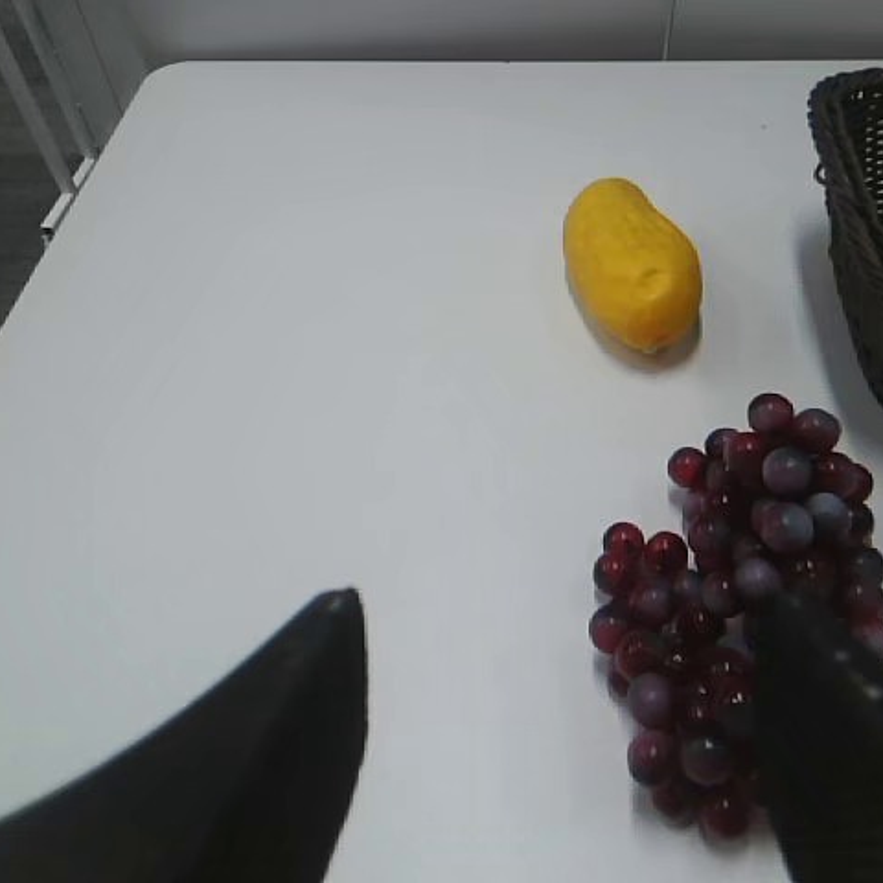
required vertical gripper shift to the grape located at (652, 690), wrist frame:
13.1 cm down
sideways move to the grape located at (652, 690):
3.6 cm right
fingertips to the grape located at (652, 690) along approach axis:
16.4 cm
